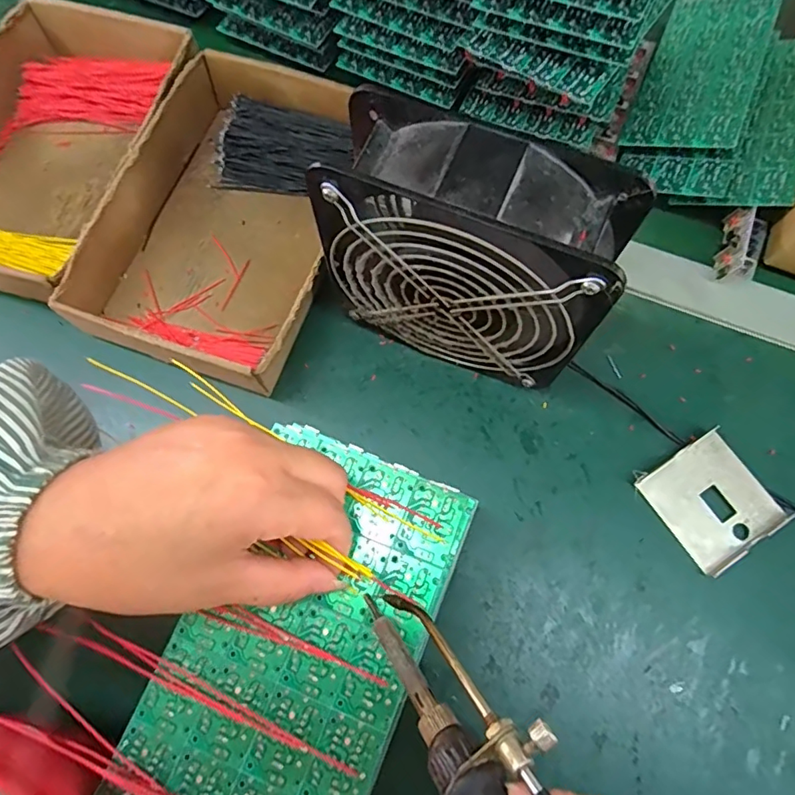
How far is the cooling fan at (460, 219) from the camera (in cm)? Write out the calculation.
Endpoints: (306, 184), (624, 289)
True size ≈ 19.1 cm
Size in the image = sqrt((624 - 306)^2 + (289 - 184)^2) = 335 px
Focal length ≈ 520 px
Distance from the camera = focal length * true size / size in the image = 520 * 19.1 / 335 = 29.6 cm
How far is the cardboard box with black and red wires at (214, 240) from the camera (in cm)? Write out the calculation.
Endpoints: (271, 63), (161, 362)
True size ≈ 22.6 cm
Size in the image = sqrt((271 - 161)^2 + (362 - 63)^2) = 319 px
Distance from the camera = focal length * true size / size in the image = 520 * 22.6 / 319 = 36.8 cm
